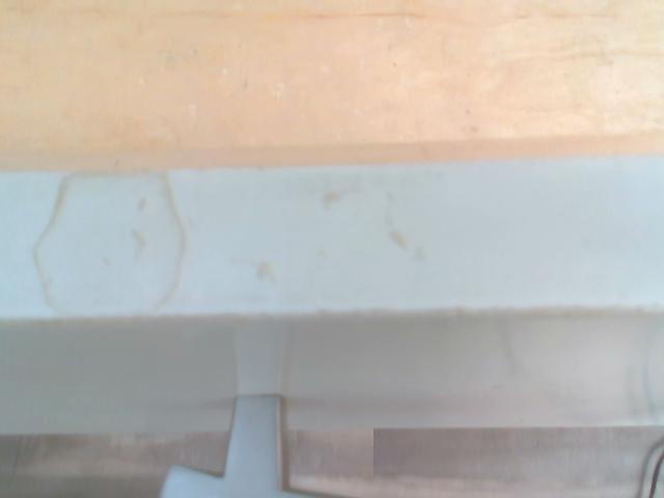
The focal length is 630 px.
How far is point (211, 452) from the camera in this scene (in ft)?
2.79

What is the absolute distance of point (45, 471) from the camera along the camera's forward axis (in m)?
0.85

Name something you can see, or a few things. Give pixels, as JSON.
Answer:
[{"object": "silver bar handle", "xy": [258, 441]}]

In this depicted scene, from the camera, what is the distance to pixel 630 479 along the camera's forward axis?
0.81 meters

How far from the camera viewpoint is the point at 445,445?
0.83 metres

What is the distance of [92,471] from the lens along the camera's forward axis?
0.85 meters

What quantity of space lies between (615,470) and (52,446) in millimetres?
744

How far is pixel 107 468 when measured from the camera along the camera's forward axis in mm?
848

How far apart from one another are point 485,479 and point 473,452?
3.5 cm

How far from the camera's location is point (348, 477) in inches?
32.54

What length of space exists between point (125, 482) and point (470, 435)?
46.1 cm

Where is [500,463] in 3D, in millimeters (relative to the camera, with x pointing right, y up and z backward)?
(217, -285, -822)

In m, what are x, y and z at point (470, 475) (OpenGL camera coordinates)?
(0.177, -0.300, -0.820)

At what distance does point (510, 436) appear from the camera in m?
0.83
